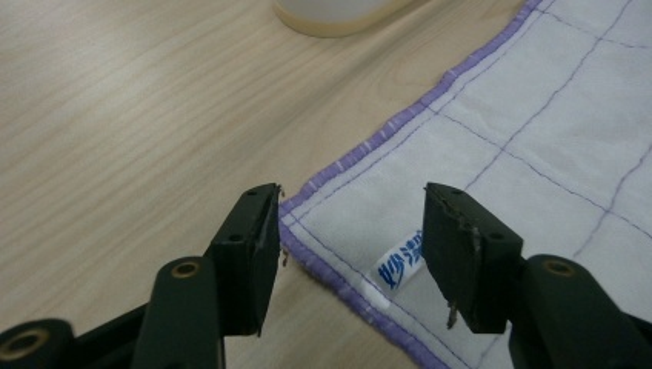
Estimate depth: pixel x=245, y=154. Answer in inches. A rough figure will do.
6in, roughly.

dist pixel x=583, y=280 to pixel x=79, y=94 (inches)? A rough figure will do.
I'd say 9in.

What depth does the camera see pixel x=299, y=142 at (inches)? A rough figure will do.
That's 6in.

Pixel x=583, y=280 or pixel x=360, y=34, which one's closer?
It looks like pixel x=583, y=280 is nearer.

What depth would a depth sensor at the camera report for pixel x=79, y=94 (inches)? A rough figure will do.
I'd estimate 7in.

camera to pixel x=543, y=74 longer than camera to pixel x=551, y=177?
Yep

I want to know how far pixel x=551, y=177 is from pixel x=245, y=154. Answer in inches. A rough figure will do.
Approximately 5in.

I need the actual distance from pixel x=299, y=142 to pixel x=360, y=34, not the on-screen one. Answer in inches. A rough figure will do.
That's roughly 3in.

